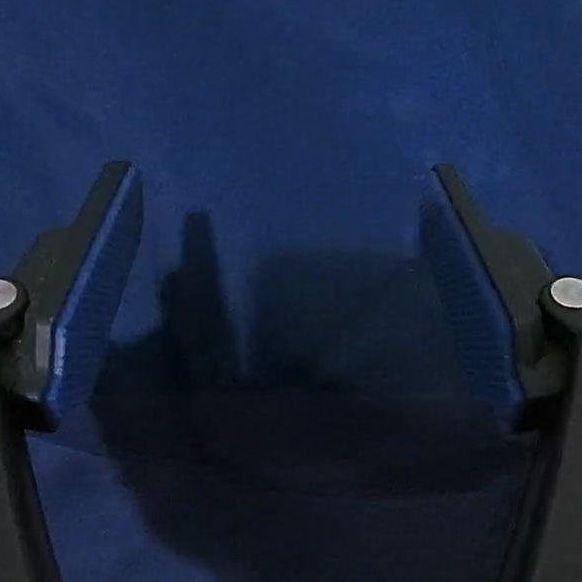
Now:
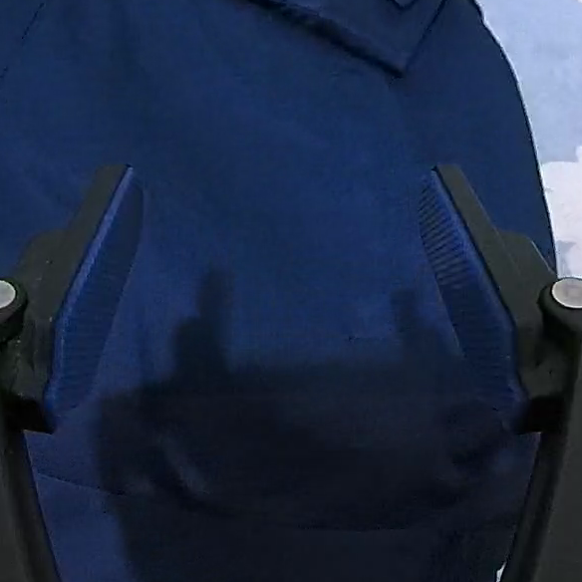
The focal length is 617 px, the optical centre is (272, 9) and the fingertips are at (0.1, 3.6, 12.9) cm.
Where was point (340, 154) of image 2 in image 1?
[383, 52]
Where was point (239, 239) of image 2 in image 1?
[271, 156]
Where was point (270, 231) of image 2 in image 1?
[306, 144]
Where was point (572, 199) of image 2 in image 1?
out of view
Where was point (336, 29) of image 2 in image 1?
out of view
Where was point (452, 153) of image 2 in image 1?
[509, 51]
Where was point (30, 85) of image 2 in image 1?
out of view
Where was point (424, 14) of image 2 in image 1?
out of view
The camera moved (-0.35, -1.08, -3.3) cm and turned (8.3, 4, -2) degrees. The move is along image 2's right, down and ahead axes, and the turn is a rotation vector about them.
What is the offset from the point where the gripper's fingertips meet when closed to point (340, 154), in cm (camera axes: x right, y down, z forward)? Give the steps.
In image 1: (383, 52)
Lens distortion: small
With the camera's turn undone = (383, 52) rotated by (-8.3, -4, 2) degrees = (338, 146)
Shift in y = 146 - 154 = -8 px, too small to triangulate
Depth by eye: about 25.9 cm
Right of the camera: about 2.9 cm
Down from the camera: about 6.3 cm
From the fingertips = (right, down, depth) - fingertips = (2.9, 6.3, 25.9) - (0.1, 3.6, 12.9) = (2.8, 2.7, 13.0) cm
Between the fingers? no
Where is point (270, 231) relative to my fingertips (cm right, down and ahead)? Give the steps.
In image 1: (306, 144)
Lens distortion: too large to triangulate
Depth by eye: about 22.2 cm
Right of the camera: about -0.1 cm
Down from the camera: about 8.4 cm
From the fingertips = (right, down, depth) - fingertips = (-0.1, 8.4, 22.2) - (0.1, 3.6, 12.9) = (-0.2, 4.8, 9.3) cm
Between the fingers? no
